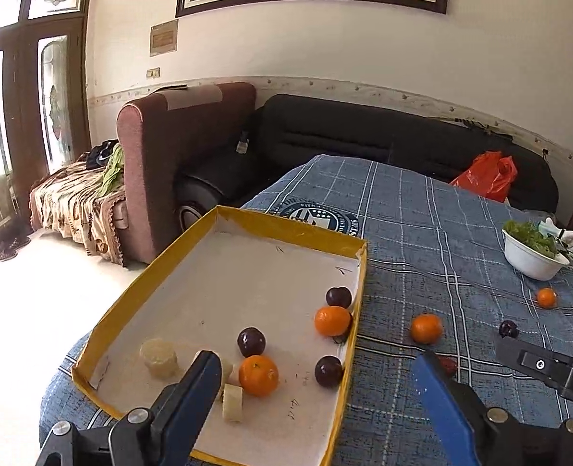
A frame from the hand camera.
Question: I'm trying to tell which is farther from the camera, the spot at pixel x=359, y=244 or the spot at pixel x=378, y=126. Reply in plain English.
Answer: The spot at pixel x=378, y=126 sits farther back.

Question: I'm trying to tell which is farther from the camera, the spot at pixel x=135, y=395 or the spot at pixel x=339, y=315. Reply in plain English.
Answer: The spot at pixel x=339, y=315 sits farther back.

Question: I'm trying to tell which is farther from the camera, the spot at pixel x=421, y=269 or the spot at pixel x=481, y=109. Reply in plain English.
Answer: The spot at pixel x=481, y=109 sits farther back.

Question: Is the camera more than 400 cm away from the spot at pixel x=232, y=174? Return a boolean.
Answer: False

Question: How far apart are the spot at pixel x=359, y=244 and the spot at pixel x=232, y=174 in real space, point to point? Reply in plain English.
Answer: My estimate is 116.8 cm.

